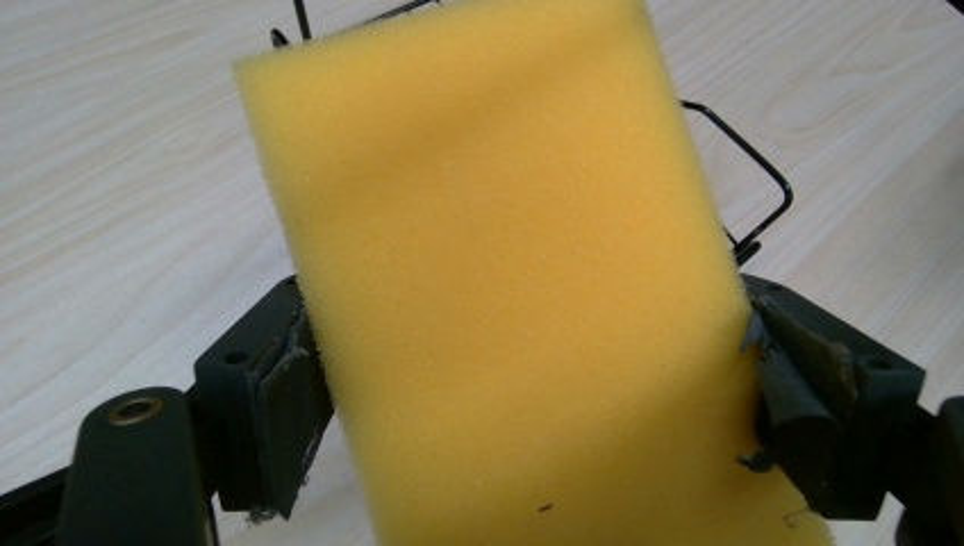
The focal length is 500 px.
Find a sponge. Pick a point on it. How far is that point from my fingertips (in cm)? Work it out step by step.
Where the fingertips would meet: pixel (524, 306), depth ≈ 11.4 cm
Sponge: pixel (508, 240), depth ≈ 7.6 cm
Ahead = object depth − fingertip depth = 7.6 − 11.4 = -3.8 cm
Right of the fingertips ≈ -0.6 cm
Down from the fingertips ≈ -1.3 cm
Distance = √(ahead² + right² + down²) = √((-3.8)² + (-0.6)² + (-1.3)²) = 4.1 cm
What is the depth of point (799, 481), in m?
0.072
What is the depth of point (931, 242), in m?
0.286
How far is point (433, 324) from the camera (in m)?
0.074
